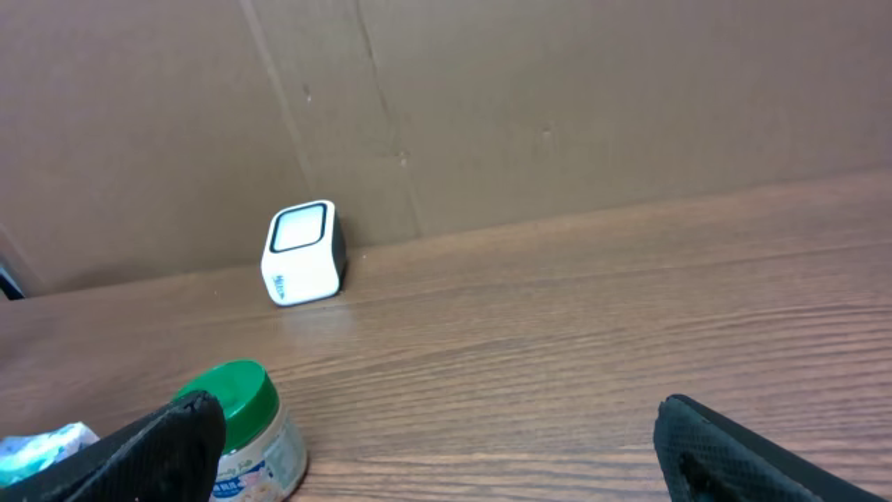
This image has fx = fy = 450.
### Quick check: fingertips to the green cap, along the approach axis, how far? Tell me briefly.
6.2 in ahead.

### I need to center on the green cap. Shift left or right? Tell me briefly.
From what I can see, left.

